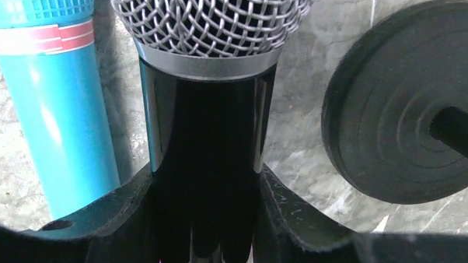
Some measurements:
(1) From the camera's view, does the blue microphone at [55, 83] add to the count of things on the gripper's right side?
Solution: No
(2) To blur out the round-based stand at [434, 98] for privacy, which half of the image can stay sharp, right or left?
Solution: Left
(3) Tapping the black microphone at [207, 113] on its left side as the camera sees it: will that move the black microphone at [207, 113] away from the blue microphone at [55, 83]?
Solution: Yes
